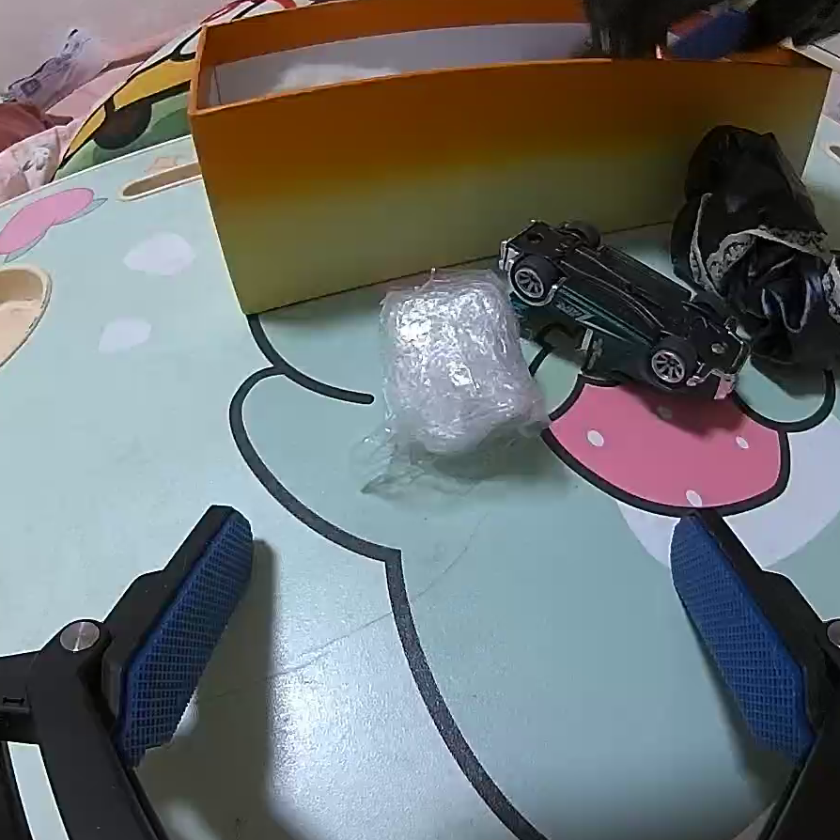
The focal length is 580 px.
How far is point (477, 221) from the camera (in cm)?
17.1
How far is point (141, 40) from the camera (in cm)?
106.6
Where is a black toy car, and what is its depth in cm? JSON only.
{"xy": [636, 324], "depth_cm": 13.2}
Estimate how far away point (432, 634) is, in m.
0.104
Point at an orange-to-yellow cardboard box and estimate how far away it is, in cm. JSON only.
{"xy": [469, 129], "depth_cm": 14.7}
